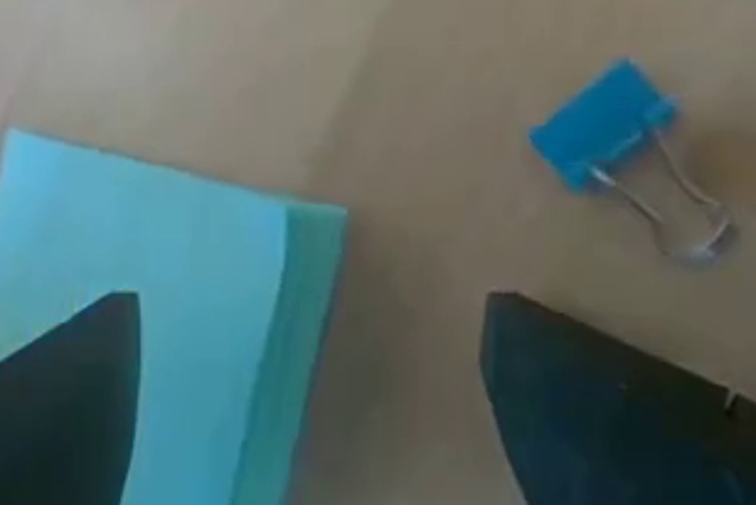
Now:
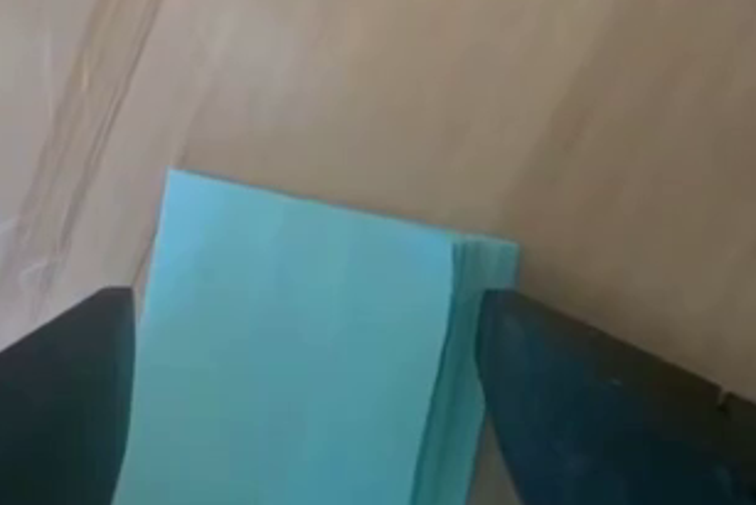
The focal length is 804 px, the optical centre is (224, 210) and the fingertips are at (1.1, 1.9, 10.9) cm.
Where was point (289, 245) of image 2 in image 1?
[129, 210]
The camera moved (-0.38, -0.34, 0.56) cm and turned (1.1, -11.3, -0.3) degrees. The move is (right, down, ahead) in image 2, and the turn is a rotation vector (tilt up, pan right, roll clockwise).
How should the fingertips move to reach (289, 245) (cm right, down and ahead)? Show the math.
In image 1: (129, 210)
Lens distortion: small
With the camera's turn undone = (129, 210) rotated by (-1.1, 11.3, 0.3) degrees = (288, 225)
Shift in y = 225 - 245 = -20 px
Pixels from centre = 225 - 210 = 15 px
Depth = (focal length × move down - pixels from centre × move ahead) / shift = (804 × (-0.34) - 15 × 0.56) / (-20) = (-273.36 - 8.4) / (-20) = -281.76 / (-20) = 14.1 cm
Right of the camera = (x - centre x) × depth / focal length = (289 - 224) × 14.1 / 804 = 1.1 cm
Down from the camera = (y - centre y) × depth / focal length = (245 - 210) × 14.1 / 804 = 0.6 cm
From the fingertips = (right, down, depth) - fingertips = (1.1, 0.6, 14.1) - (1.1, 1.9, 10.9) = (0.0, -1.3, 3.2) cm
Between the fingers? no
